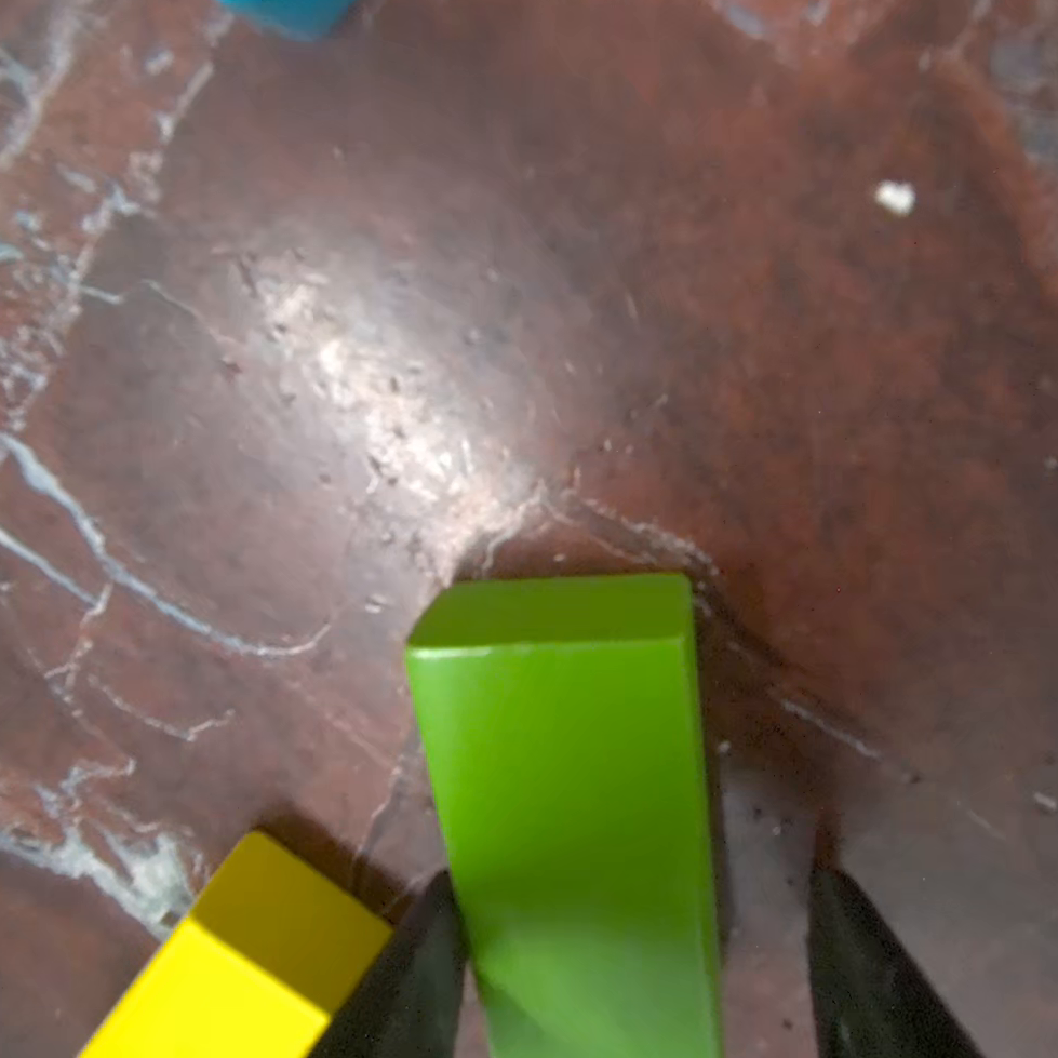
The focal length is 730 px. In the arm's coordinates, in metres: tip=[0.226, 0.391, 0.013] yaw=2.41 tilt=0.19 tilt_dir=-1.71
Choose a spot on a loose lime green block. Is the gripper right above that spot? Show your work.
Loose lime green block: pixel (570, 820)
Where the gripper would land: (640, 899)
Gap right in the picture ≈ -0.007 m
Gap up in the picture ≈ 0.021 m
Picture right, in the arm's axes = (cos(yaw), sin(yaw)) = (cos(2.41), sin(2.41)) = (-0.744, 0.668)
Picture up, in the arm's axes = (-sin(yaw), cos(yaw)) = (-0.668, -0.744)
Move = gap right × picture right + gap up × picture up = -0.007 × (-0.744, 0.668) + 0.021 × (-0.668, -0.744) = (-0.009, -0.020) m
Target = tip + move = (0.226, 0.391) + (-0.009, -0.020) = (0.217, 0.371) m
Length of the move = √((-0.009)² + (-0.020)²) = 0.022 m
Lined up (within 0.02 m)? 0.022 ≥ 0.02, so no
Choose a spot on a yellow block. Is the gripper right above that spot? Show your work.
Yellow block: pixel (227, 988)
Where the gripper would land: (640, 899)
Gap right in the picture ≈ -0.051 m
Gap up in the picture ≈ -0.009 m
Picture right, in the arm's axes = (cos(yaw), sin(yaw)) = (cos(2.41), sin(2.41)) = (-0.744, 0.668)
Picture up, in the arm's axes = (-sin(yaw), cos(yaw)) = (-0.668, -0.744)
Move = gap right × picture right + gap up × picture up = -0.051 × (-0.744, 0.668) + (-0.009) × (-0.668, -0.744) = (0.044, -0.027) m
Target = tip + move = (0.226, 0.391) + (0.044, -0.027) = (0.270, 0.364) m
Length of the move = √(0.044² + (-0.027)²) = 0.052 m
Lined up (within 0.02 m)? 0.052 ≥ 0.02, so no
